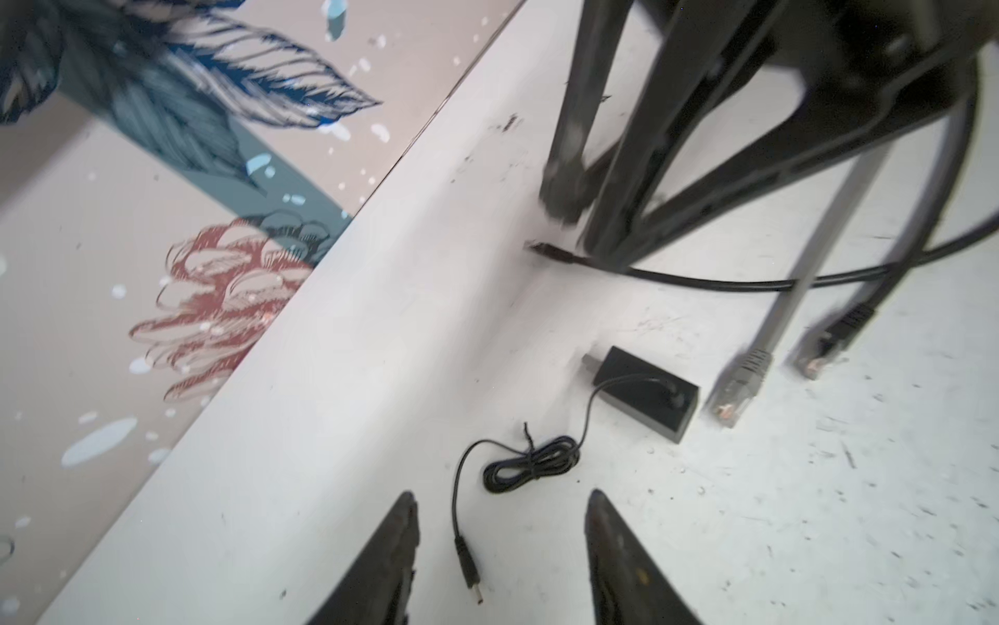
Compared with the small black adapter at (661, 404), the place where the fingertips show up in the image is lower.
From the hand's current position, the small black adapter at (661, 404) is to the right.
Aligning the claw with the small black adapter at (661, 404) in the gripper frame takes 88 mm to the right and 39 mm down.
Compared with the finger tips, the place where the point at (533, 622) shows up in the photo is lower.
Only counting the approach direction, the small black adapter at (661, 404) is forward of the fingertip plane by 80 mm.
